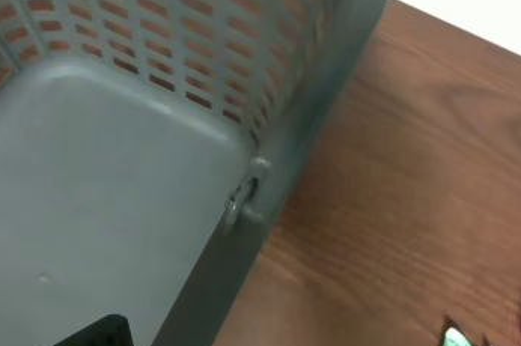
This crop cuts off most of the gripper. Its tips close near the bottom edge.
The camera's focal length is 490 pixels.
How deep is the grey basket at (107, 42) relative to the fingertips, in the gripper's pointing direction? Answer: 36.5 centimetres
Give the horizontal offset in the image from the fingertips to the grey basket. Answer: left: 20.2 centimetres
